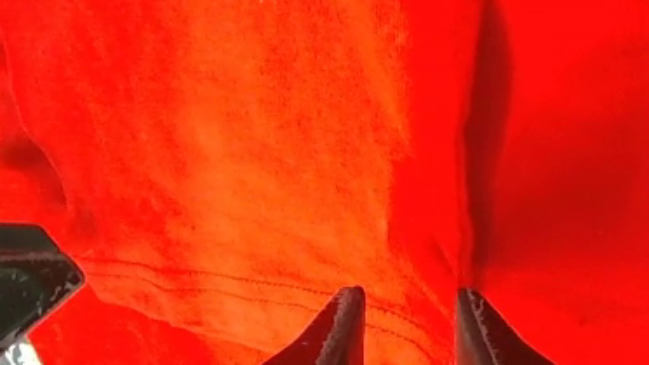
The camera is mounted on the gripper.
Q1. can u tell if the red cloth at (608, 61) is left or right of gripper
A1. Right

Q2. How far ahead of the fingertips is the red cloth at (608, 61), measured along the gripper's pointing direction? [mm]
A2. Roughly 19 millimetres

